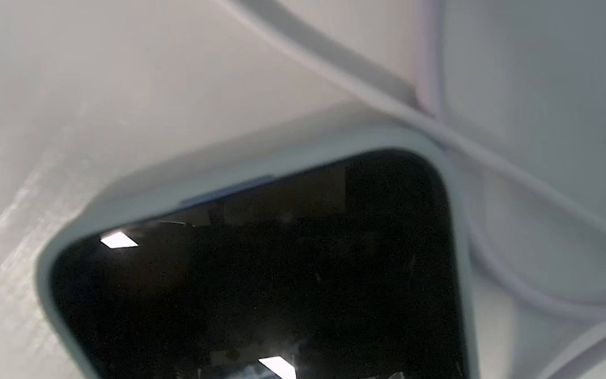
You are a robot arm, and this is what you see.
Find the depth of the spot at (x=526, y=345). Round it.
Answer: About 8 centimeters.
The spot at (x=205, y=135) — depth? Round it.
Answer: About 6 centimeters.
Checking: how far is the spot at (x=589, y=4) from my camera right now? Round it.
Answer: About 6 centimeters.
